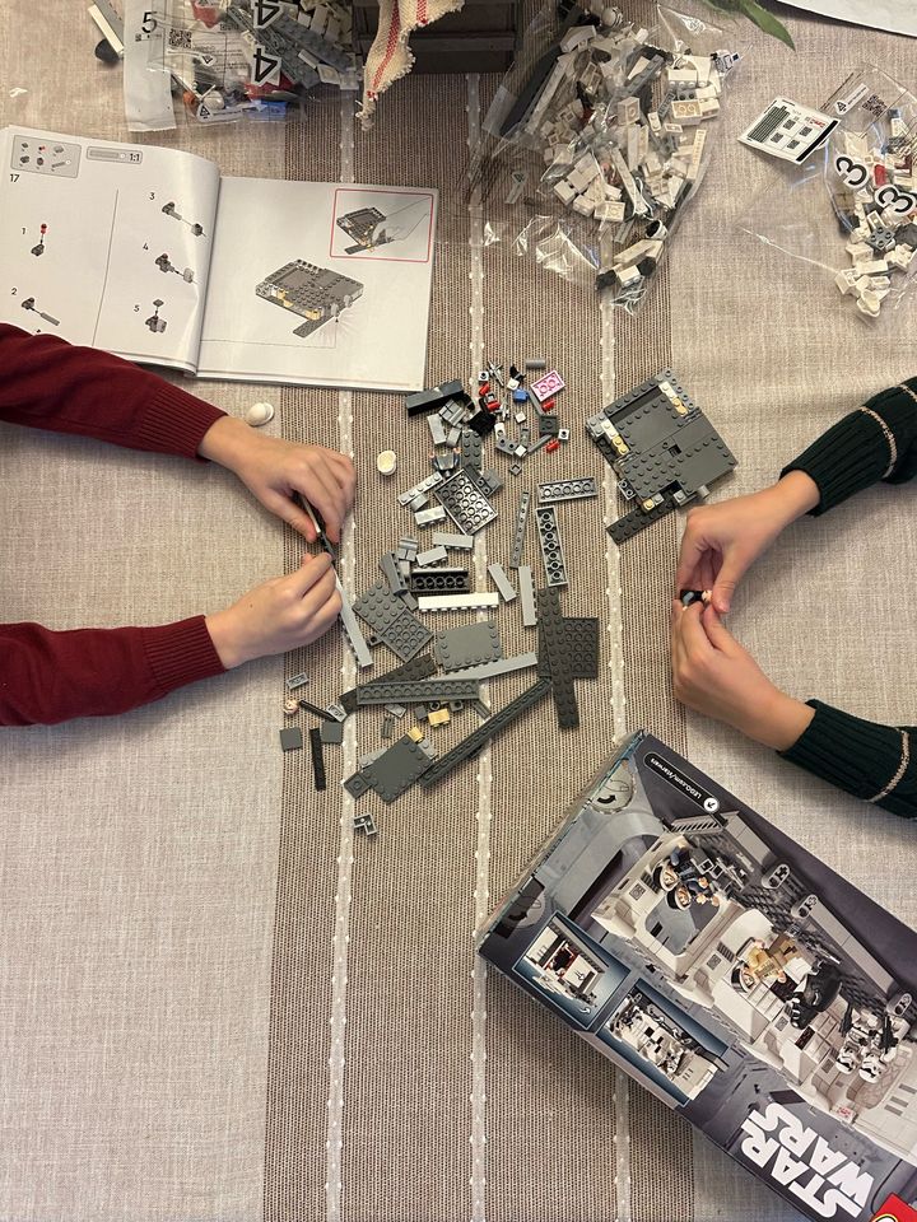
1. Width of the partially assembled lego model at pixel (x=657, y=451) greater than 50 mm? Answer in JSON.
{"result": true}
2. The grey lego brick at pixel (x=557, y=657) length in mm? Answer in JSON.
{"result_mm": 109}
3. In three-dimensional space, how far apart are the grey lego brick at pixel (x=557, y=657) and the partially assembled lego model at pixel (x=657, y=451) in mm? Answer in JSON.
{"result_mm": 181}
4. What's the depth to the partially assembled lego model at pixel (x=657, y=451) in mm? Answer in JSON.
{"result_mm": 1016}
